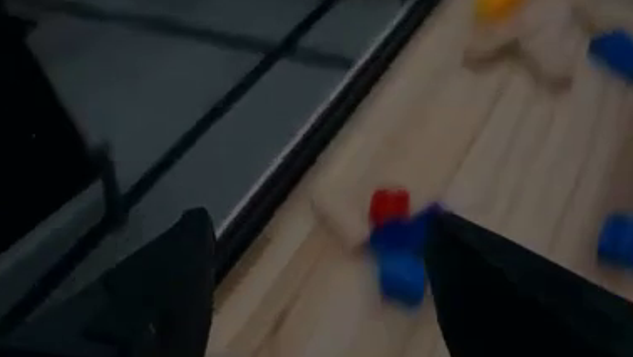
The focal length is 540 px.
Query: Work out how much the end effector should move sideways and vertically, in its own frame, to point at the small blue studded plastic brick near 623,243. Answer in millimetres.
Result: Right by 238 mm / down by 144 mm.
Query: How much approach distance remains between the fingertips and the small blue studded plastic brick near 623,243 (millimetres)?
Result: Approximately 246 mm.
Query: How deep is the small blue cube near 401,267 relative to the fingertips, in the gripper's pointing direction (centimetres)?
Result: Approximately 24.9 cm.
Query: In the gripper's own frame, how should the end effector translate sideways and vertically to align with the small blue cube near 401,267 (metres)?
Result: Right by 0.078 m / down by 0.165 m.
